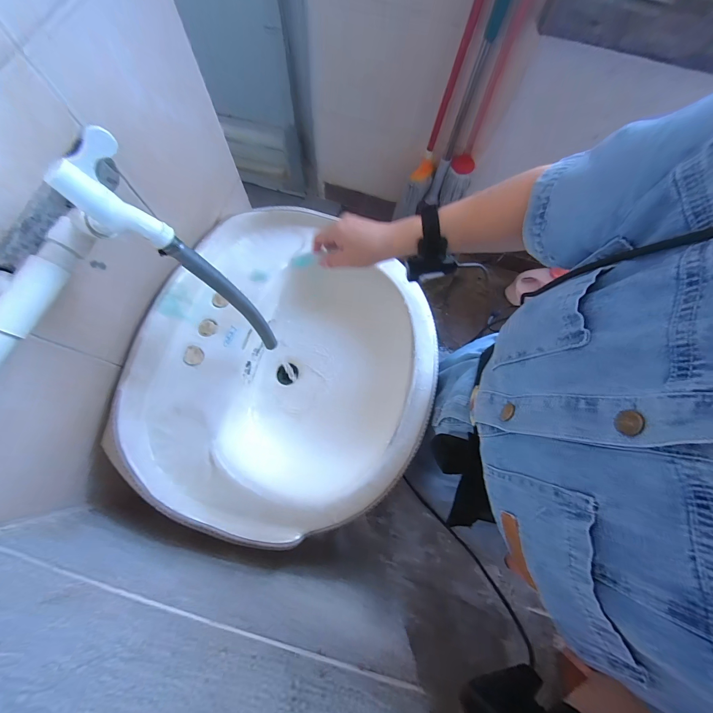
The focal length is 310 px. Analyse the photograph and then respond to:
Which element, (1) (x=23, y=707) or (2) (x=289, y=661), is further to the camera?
(2) (x=289, y=661)

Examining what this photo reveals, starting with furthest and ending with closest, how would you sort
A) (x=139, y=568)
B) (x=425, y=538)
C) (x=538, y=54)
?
(x=425, y=538) > (x=538, y=54) > (x=139, y=568)

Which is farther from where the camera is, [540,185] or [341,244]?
[341,244]

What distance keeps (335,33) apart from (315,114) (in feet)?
0.886

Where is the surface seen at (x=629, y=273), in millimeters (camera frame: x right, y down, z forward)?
(179, -55, 201)

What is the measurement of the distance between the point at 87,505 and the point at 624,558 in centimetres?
61.9

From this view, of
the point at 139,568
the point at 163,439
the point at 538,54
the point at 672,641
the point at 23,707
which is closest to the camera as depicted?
the point at 672,641

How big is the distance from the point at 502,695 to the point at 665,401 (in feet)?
0.870

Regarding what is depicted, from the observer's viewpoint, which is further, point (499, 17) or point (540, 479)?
point (499, 17)

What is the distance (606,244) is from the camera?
0.725 feet

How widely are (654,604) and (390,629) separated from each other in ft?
1.109

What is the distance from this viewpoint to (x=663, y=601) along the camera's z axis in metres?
0.154

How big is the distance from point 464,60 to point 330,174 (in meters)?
0.652

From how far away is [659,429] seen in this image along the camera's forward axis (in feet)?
0.534

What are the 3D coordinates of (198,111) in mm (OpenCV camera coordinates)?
(-233, -362, 452)

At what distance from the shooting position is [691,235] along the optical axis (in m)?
0.170

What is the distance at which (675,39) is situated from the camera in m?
0.622

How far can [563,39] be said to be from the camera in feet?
2.282

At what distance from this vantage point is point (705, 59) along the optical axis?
653mm

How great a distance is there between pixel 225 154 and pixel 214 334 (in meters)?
0.320

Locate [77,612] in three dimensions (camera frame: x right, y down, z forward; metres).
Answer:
(-0.244, 0.224, 0.268)

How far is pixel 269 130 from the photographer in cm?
117.0

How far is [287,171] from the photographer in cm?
133.7
